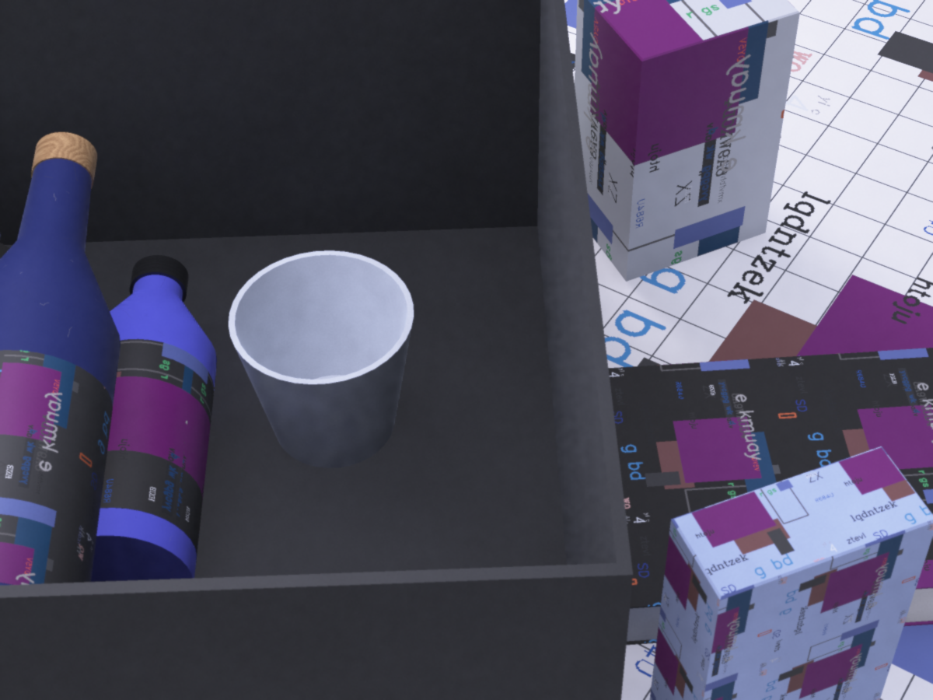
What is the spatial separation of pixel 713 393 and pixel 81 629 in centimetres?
38.5

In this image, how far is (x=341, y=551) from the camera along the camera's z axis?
77.9 cm

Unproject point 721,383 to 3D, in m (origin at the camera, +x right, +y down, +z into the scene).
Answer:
(0.129, 0.017, 0.809)

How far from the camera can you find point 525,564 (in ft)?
2.53

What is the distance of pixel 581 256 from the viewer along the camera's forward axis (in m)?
0.61

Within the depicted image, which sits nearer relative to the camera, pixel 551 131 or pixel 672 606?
pixel 672 606

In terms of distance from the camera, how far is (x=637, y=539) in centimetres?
74.5

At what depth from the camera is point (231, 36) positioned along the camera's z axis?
0.83m

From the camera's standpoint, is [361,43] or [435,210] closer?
[361,43]

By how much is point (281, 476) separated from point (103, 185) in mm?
211

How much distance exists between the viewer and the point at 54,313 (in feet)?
2.29

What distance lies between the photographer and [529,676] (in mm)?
548

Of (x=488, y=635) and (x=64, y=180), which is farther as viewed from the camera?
(x=64, y=180)

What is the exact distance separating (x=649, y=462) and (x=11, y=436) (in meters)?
0.30

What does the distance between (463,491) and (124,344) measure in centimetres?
18.2

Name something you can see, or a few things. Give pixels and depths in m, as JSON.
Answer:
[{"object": "cup", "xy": [325, 339], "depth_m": 0.837}, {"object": "box", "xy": [680, 123], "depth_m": 0.833}]

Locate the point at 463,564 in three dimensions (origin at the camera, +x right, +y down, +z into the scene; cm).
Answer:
(-0.1, 10.3, 77.2)

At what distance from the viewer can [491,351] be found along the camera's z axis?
86.7cm
